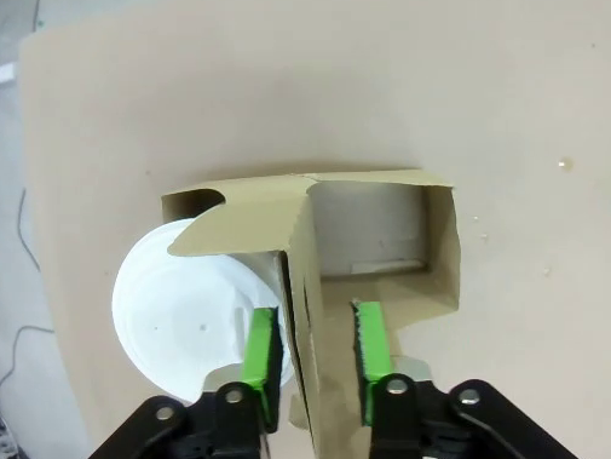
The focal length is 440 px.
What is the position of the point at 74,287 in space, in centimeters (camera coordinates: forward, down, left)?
(37.1, 5.5, 21.7)

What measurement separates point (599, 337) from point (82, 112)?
1.753 ft

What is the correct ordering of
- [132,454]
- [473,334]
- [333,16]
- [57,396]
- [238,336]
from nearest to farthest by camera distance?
1. [132,454]
2. [238,336]
3. [333,16]
4. [473,334]
5. [57,396]

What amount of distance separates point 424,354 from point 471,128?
0.651 feet

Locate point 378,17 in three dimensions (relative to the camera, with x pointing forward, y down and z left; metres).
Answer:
(0.319, -0.169, -0.058)

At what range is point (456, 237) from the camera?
307 mm

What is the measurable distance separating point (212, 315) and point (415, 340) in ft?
0.747

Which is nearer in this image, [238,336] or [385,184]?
[238,336]

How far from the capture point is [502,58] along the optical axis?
12.63 inches

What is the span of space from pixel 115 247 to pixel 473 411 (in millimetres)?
336

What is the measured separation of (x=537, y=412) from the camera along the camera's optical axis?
1.250 ft

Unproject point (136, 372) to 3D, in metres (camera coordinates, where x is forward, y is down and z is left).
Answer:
(0.385, 0.137, 0.162)

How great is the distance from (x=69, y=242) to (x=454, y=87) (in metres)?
0.361

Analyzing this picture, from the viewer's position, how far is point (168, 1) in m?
0.321

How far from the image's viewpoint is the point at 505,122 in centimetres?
33.1

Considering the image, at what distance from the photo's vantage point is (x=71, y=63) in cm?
33.2

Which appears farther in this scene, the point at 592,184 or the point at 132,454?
the point at 592,184

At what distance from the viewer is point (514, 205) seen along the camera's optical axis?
1.127 feet

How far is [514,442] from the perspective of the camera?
8.8 cm

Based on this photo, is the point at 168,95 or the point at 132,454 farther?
the point at 168,95

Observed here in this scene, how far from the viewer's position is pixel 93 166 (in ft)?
1.145

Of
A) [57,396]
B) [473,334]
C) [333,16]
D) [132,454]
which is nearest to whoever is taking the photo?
[132,454]

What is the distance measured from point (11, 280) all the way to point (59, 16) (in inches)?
36.67
